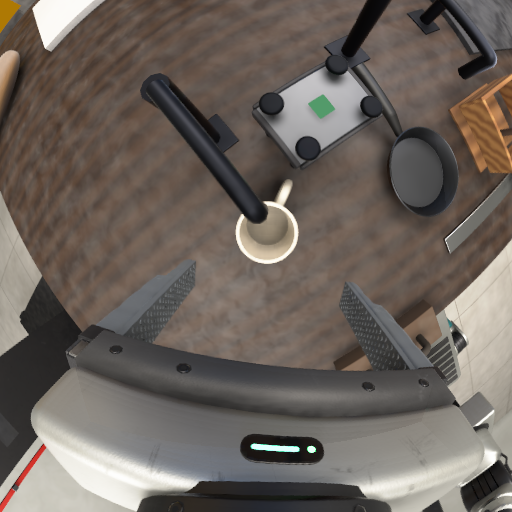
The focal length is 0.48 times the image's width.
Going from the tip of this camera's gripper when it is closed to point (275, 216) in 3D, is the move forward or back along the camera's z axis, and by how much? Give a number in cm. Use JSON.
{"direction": "forward", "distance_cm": 16.3}

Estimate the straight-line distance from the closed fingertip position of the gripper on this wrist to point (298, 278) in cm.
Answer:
20.2

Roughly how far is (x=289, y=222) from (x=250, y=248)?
0.228 ft

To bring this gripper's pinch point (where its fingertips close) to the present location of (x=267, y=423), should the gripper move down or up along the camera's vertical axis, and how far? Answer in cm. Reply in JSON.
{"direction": "down", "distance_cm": 1.7}

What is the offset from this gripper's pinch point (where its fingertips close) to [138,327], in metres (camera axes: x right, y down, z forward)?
(-0.068, 0.010, -0.102)

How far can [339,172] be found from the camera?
35.2cm

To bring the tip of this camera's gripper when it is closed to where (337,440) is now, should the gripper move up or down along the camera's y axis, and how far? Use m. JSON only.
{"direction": "down", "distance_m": 0.020}

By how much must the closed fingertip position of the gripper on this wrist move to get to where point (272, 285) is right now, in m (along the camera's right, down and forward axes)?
(0.016, 0.025, 0.198)

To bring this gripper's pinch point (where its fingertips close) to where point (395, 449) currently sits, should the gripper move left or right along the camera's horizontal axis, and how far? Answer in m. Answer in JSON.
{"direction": "right", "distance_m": 0.023}

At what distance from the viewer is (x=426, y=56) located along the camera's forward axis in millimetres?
275

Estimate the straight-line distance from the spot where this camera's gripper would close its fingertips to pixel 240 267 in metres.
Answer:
0.197

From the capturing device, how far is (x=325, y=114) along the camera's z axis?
22.2cm

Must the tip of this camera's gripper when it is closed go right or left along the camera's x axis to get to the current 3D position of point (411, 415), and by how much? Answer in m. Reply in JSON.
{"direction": "right", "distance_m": 0.034}

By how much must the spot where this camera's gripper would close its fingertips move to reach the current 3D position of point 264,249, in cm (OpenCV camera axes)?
(0.1, -3.4, 14.9)

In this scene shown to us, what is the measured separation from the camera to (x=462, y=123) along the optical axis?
298mm

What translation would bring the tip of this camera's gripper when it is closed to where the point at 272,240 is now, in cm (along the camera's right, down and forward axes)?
(1.4, -4.8, 17.3)

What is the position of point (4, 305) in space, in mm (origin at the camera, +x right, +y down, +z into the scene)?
(-2487, 489, 1465)

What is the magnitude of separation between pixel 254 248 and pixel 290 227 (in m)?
0.059

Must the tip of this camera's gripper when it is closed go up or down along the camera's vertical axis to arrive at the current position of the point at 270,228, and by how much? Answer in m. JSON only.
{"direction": "up", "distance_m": 0.067}

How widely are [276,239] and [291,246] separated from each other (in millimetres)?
82
